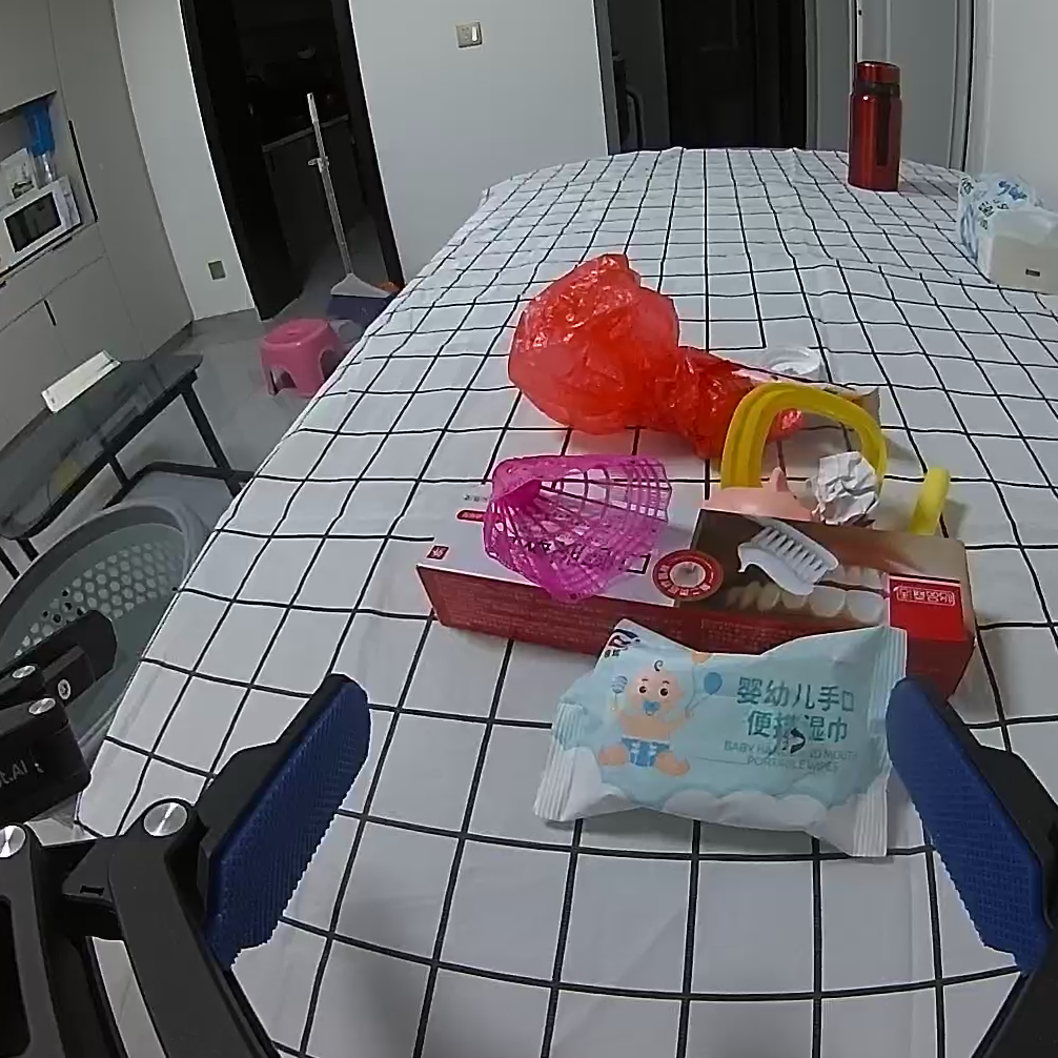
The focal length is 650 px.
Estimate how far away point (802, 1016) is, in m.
0.142
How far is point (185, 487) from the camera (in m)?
1.668
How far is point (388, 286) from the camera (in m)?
2.440
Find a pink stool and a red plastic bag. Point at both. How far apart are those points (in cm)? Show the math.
Pink stool: pixel (300, 352), depth ≈ 190.4 cm
Red plastic bag: pixel (598, 358), depth ≈ 31.0 cm
Offset in the image plane ≈ 116.8 cm
Depth offset = 190.4 − 31.0 = 159.4 cm
Distance = √(offset in the image plane² + depth offset²) = √(116.8² + 159.4²) = 197.6 cm
